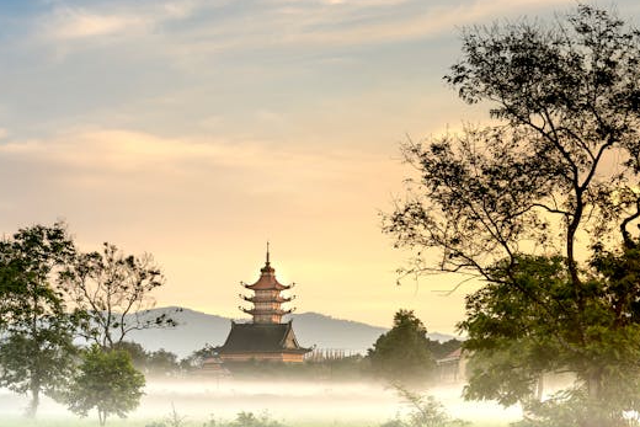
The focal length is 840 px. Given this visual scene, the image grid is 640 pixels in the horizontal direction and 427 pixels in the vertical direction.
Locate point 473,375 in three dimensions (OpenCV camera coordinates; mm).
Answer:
(5766, 6186, 31935)

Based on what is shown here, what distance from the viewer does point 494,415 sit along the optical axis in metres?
61.4

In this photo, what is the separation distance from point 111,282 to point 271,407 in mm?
28169

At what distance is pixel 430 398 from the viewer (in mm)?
31032

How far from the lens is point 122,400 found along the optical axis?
144ft

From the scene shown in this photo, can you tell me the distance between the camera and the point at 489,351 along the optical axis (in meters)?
29.9

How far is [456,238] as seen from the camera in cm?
2920

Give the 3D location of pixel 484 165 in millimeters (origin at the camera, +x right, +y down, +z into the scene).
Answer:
(5655, -1632, 29503)

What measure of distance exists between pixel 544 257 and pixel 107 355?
25.7m

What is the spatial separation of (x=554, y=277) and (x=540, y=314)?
1.38 m

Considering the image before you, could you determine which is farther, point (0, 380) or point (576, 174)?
point (0, 380)

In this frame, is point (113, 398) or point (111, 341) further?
point (111, 341)

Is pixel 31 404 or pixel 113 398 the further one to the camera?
pixel 31 404

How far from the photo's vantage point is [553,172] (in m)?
29.8

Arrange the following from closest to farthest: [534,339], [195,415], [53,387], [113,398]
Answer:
[534,339] → [113,398] → [53,387] → [195,415]

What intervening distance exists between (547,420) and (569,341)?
2740 millimetres

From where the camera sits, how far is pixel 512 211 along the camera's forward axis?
96.4 feet

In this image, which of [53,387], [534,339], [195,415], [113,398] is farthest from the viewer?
[195,415]

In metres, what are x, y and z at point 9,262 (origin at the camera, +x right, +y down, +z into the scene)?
(-19.40, 3.10, 50.92)

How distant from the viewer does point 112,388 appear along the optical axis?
43589 mm

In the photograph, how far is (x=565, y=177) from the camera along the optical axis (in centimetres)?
3001

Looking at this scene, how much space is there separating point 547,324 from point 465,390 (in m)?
5.94

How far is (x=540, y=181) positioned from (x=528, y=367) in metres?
6.49
